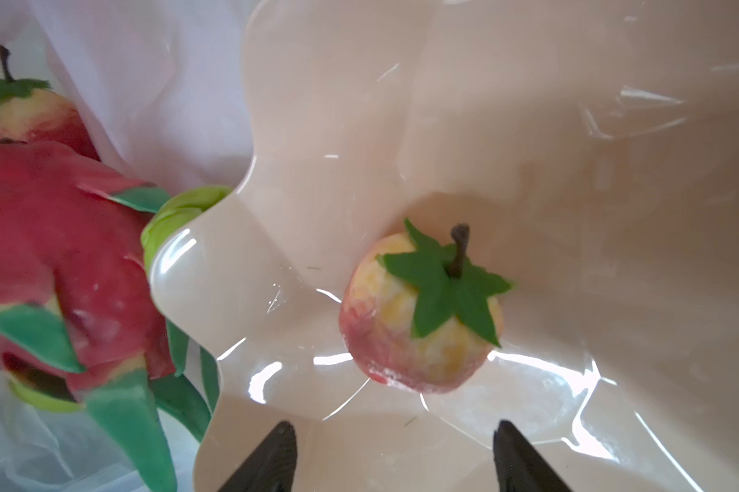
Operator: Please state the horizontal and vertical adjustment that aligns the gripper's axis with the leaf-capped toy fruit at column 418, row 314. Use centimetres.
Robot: 1.0cm to the right; 3.3cm up
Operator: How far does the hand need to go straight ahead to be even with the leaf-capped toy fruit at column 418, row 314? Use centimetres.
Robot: 1.5cm
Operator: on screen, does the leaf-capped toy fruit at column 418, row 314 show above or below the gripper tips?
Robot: above
